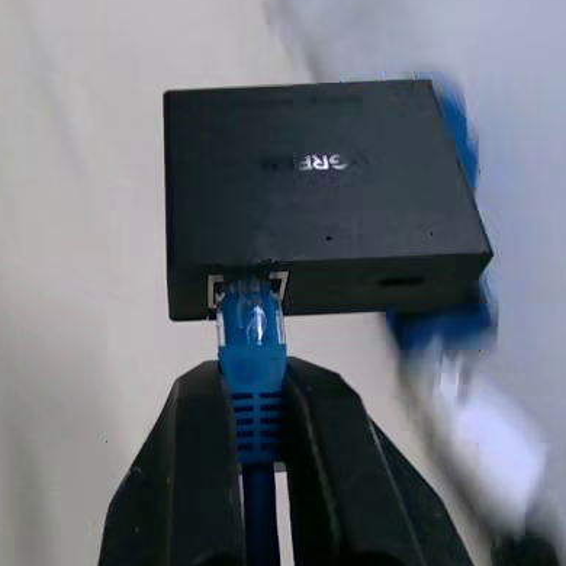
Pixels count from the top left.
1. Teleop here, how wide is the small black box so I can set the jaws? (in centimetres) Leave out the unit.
5.4
